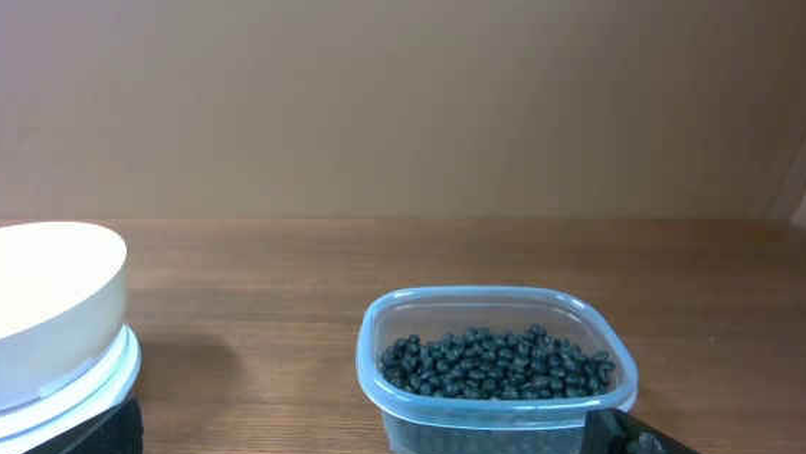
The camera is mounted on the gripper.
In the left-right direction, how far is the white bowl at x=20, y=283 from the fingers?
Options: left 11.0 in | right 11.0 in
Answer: left 11.0 in
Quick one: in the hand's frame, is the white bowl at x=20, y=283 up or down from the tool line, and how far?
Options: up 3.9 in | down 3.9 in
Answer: down 3.9 in
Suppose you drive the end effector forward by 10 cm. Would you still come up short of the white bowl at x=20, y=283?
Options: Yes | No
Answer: Yes
